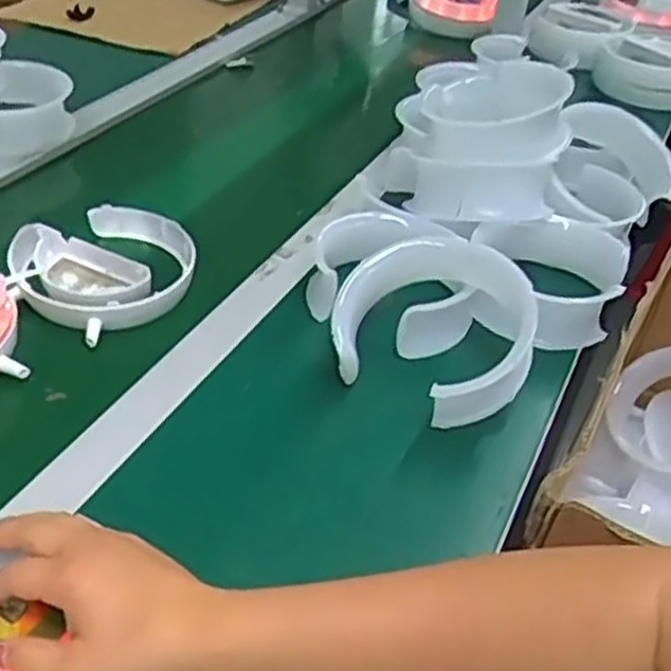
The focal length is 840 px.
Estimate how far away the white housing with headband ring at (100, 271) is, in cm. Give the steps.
Opposite edges: (6, 266), (196, 266)
True size ≈ 16.9 cm
Apparent size = 196 − 6 = 190 px
Distance = focal length × true size ÷ apparent size = 840 × 16.9 ÷ 190 = 74.7 cm
